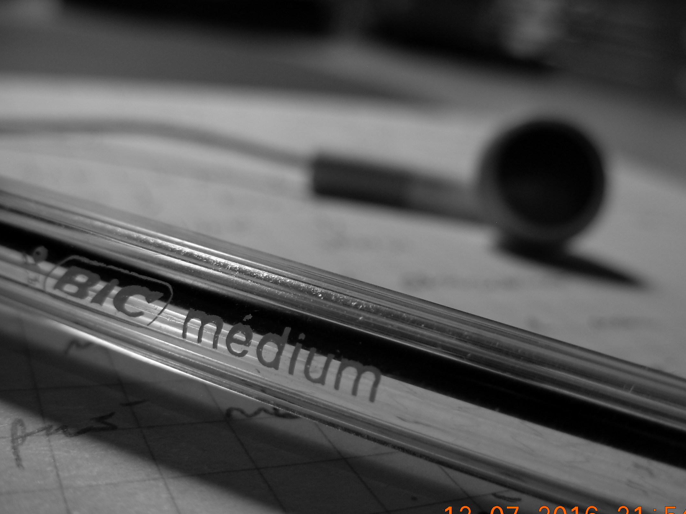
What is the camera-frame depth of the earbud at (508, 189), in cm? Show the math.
Edges: (312, 183), (605, 183)
Actual span across the view: about 3.8 cm
Span in pixels = 605 - 312 = 293 px
Focal length: about 840 px
Depth = focal length * actual span / span in pixels = 840 * 3.8 / 293 = 10.9 cm
